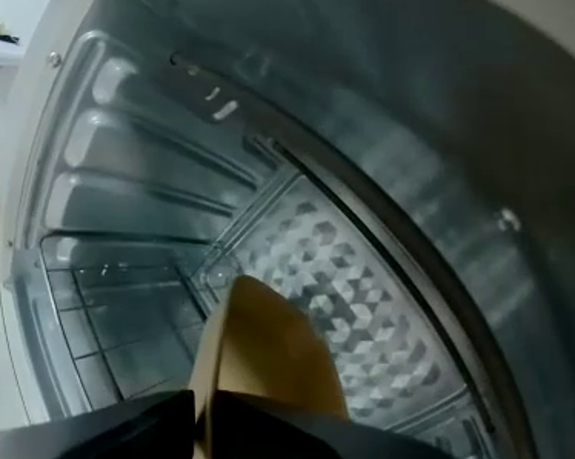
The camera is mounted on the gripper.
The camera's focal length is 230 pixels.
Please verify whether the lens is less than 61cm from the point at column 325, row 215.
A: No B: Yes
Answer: B
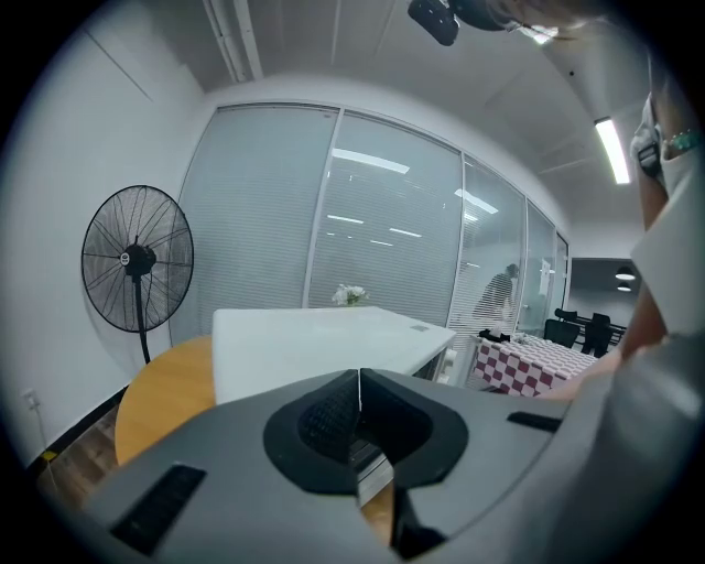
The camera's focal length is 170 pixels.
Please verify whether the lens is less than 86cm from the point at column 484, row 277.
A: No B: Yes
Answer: A
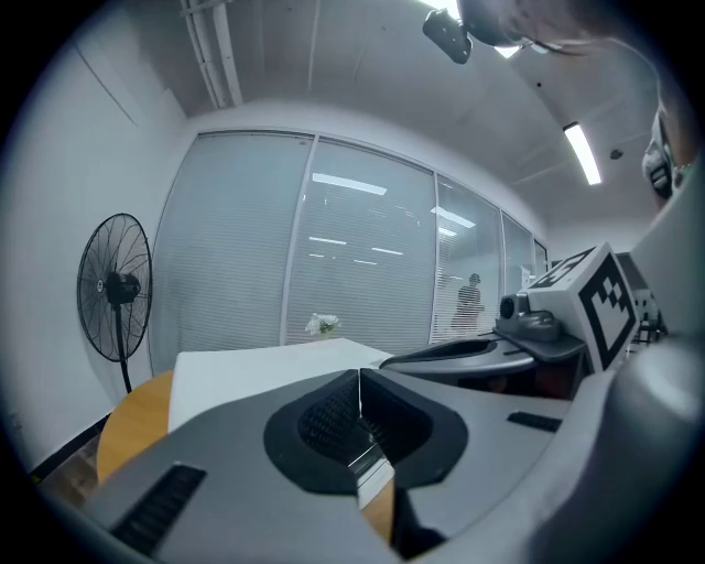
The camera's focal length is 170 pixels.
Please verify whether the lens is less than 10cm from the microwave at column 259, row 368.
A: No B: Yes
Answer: A
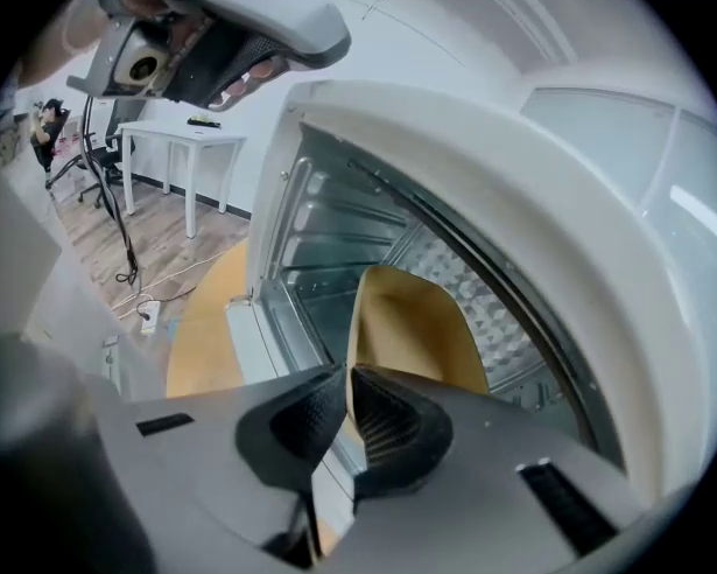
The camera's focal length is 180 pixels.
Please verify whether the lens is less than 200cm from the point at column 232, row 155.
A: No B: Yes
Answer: B
